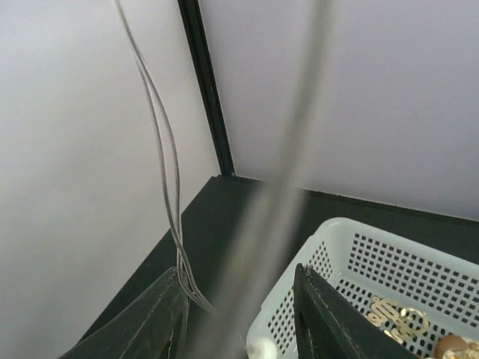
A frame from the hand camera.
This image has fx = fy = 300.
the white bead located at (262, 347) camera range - 366 mm
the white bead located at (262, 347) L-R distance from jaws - right: 24 mm
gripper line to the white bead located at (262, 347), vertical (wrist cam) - down: 274 mm
